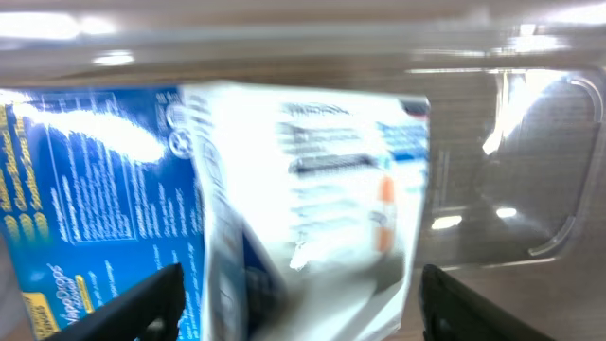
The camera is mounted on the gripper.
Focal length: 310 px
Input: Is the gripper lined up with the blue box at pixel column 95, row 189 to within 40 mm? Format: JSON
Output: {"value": false}
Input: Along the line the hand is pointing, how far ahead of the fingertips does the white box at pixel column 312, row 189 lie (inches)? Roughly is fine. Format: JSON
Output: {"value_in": 1}
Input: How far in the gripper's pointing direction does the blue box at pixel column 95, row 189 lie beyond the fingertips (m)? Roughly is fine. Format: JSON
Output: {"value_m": 0.03}
